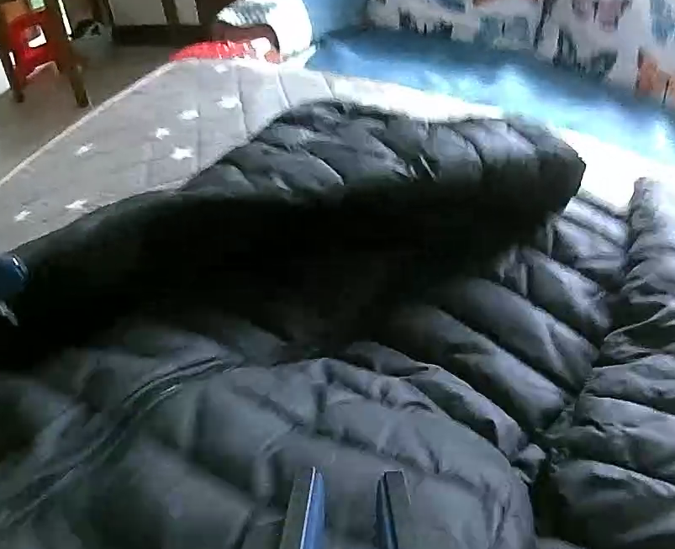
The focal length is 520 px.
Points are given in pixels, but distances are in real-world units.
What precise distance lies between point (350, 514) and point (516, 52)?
6.344ft

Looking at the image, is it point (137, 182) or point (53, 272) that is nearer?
point (53, 272)

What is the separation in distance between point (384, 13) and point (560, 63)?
2.362ft

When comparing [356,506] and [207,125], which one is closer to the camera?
[356,506]

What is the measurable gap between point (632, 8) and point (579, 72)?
1.056 feet

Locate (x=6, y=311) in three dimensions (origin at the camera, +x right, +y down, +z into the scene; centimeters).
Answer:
(-19.8, 1.6, 26.5)

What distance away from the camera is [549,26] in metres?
1.585

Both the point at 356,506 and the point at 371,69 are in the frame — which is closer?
the point at 356,506

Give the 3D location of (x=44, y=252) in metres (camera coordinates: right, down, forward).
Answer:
(-0.170, -0.017, 0.268)

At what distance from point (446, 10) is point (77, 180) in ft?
5.586

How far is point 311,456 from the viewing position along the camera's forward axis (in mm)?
197

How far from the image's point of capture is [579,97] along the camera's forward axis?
147.1cm

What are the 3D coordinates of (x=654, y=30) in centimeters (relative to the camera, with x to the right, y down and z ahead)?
(104.0, -85.7, 136.5)

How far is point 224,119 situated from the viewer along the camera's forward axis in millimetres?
589

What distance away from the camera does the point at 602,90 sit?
1522mm

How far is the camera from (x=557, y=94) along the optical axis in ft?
4.856

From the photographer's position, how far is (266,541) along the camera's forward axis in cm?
8.1

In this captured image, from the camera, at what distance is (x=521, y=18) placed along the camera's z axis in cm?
165.5

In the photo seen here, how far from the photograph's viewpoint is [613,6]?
1.413 meters

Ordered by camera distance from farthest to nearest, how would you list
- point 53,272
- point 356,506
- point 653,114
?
1. point 653,114
2. point 53,272
3. point 356,506

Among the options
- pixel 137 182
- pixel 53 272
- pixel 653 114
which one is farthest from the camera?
pixel 653 114

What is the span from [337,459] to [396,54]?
5.743 ft

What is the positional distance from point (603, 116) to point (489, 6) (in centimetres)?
64.5
